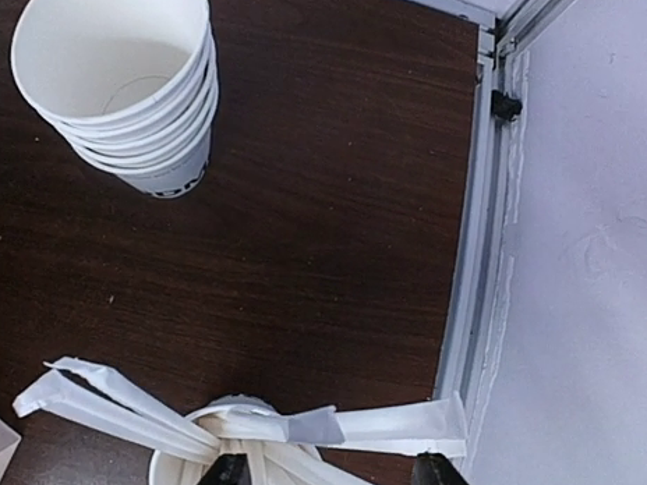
Could you tell me how far apart the surface at (568, 308) and the surface at (368, 298) really are, in inches? Digits only. -> 5.9
If I'm looking through this camera, how far away is the surface at (368, 298), in inches? Digits only. -> 13.7
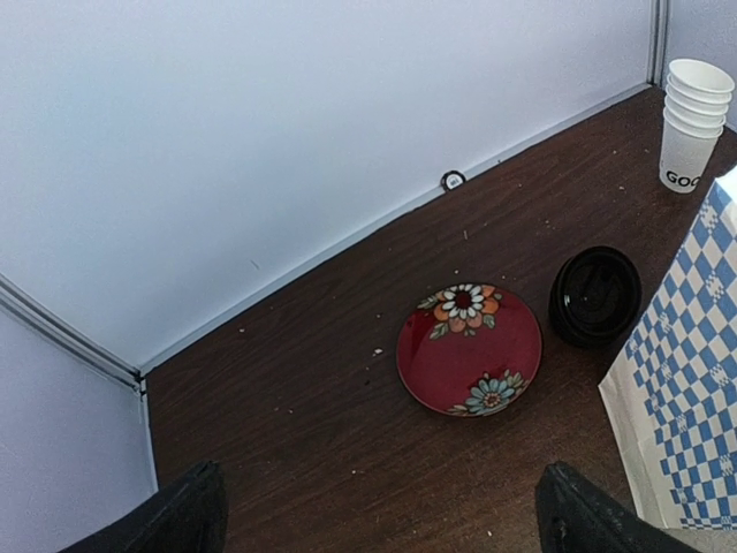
Could you tell me how far apart the surface at (380, 202) and the surface at (174, 165) really are, in inches? Digits only. -> 11.9
If I'm looking through this camera, how far away is the surface at (207, 58), in inches? Digits only. -> 13.4
